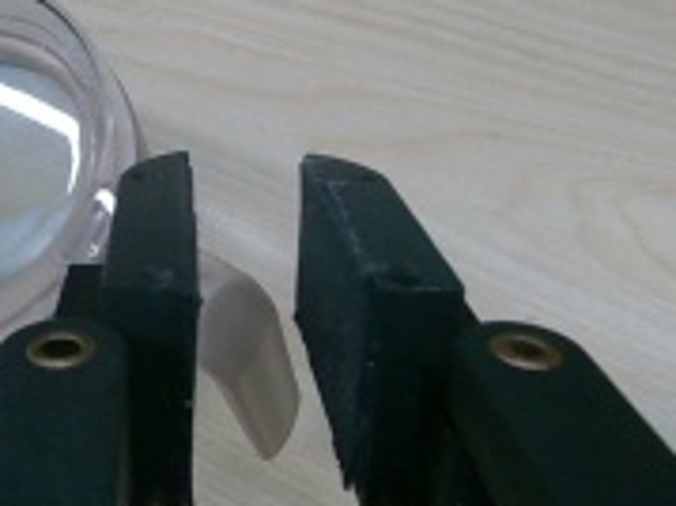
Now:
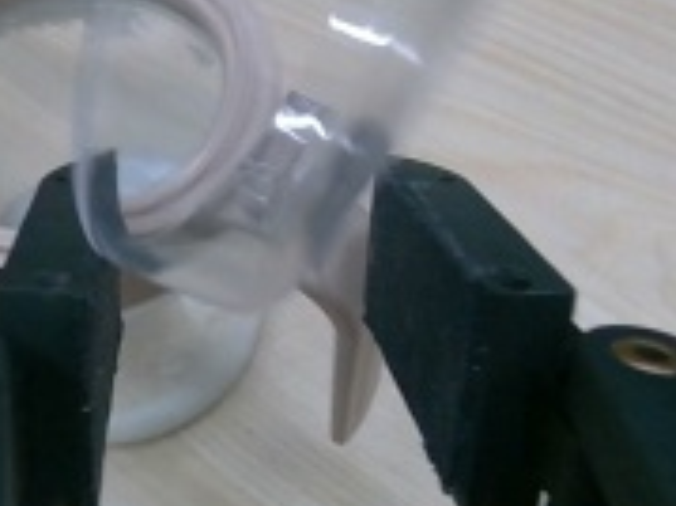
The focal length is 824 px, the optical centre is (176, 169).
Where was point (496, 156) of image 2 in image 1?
[410, 131]
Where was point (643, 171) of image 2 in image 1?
[552, 121]
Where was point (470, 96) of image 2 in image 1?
[379, 74]
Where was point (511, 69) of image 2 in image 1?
[416, 40]
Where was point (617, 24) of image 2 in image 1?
out of view
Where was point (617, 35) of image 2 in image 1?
out of view
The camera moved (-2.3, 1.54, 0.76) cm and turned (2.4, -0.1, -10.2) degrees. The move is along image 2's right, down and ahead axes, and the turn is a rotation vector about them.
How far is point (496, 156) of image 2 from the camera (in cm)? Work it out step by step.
In image 1: (410, 131)
Lens distortion: small
Without the rotation = (410, 131) rotated by (-2.4, 0.1, 10.2) degrees = (412, 208)
Parallax in x = 412 - 496 = -84 px
Pixels from centre = 412 - 176 = 236 px
Depth = (focal length * move right - pixels from centre * move ahead) / parallax = (824 * (-2.3) - 236 * 0.76) / (-84) = (-1895.2 - 179.36) / (-84) = -2074.56 / (-84) = 24.7 cm
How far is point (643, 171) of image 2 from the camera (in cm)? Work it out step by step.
In image 1: (552, 121)
Lens distortion: small
Without the rotation = (552, 121) rotated by (-2.4, 0.1, 10.2) degrees = (553, 223)
Parallax in x = 553 - 643 = -90 px
Pixels from centre = 553 - 176 = 377 px
Depth = (focal length * move right - pixels from centre * move ahead) / parallax = (824 * (-2.3) - 377 * 0.76) / (-90) = (-1895.2 - 286.52) / (-90) = -2181.72 / (-90) = 24.2 cm
